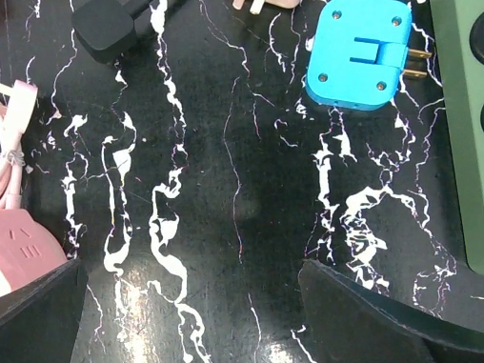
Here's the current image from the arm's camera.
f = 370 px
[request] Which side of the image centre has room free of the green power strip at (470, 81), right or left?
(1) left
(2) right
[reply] 1
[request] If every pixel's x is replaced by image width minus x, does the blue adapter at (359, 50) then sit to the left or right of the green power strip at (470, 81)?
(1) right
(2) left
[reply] 1
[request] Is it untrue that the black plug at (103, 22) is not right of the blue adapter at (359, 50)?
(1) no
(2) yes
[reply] 1
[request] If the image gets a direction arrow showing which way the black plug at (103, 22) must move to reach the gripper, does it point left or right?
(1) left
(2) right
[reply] 2
